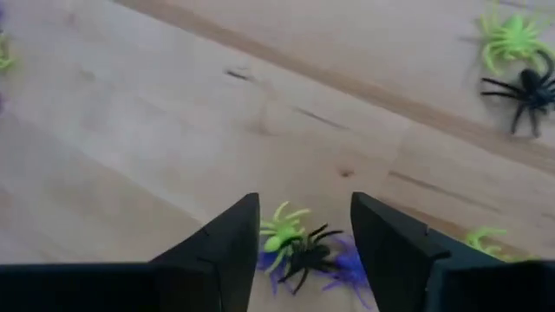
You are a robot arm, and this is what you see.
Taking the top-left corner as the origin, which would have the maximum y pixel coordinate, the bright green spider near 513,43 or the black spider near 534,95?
the black spider
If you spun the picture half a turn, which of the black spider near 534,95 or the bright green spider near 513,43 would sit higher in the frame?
the black spider
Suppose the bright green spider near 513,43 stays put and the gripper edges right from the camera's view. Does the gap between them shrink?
yes
